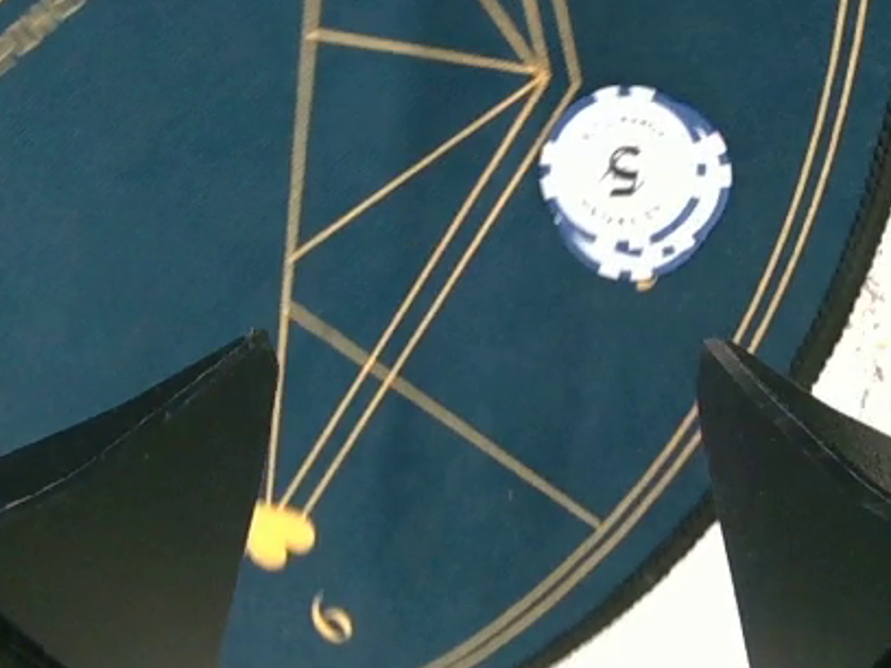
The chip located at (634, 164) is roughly 5cm across.
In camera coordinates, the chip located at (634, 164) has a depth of 21cm.
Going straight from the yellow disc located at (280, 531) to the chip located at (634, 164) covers 16cm.
